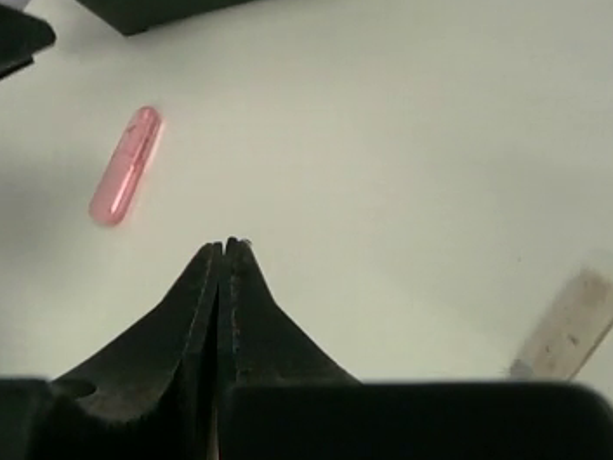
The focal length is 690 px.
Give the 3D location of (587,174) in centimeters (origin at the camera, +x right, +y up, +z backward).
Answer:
(12.6, 2.6, -31.9)

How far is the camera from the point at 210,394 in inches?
3.13

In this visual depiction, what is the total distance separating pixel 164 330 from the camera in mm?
95

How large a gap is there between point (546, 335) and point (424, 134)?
0.402 feet

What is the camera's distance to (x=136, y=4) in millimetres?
470

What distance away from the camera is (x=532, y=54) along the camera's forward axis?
1.152 feet

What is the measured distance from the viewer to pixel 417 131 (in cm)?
36.8

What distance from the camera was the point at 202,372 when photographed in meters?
0.083

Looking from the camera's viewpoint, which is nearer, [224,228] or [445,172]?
[445,172]

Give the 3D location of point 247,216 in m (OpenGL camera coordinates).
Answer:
(-0.035, 0.009, -0.403)

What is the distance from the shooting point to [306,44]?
16.81 inches

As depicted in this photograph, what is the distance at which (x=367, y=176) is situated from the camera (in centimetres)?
37.3

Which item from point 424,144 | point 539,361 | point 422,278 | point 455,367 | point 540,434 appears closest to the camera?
point 540,434

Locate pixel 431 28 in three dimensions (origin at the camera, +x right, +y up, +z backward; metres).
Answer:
(0.070, 0.114, -0.385)

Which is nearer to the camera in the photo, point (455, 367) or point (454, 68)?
point (455, 367)

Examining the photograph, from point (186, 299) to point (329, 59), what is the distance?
327 millimetres

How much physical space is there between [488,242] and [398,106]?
9.4 cm

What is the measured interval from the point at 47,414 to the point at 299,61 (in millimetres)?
406

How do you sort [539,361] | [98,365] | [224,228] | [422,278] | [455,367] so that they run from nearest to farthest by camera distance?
[98,365] < [539,361] < [455,367] < [422,278] < [224,228]

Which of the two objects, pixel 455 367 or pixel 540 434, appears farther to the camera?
pixel 455 367

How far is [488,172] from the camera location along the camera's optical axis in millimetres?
341

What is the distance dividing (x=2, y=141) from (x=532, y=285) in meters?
0.437

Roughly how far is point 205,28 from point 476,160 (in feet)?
0.755
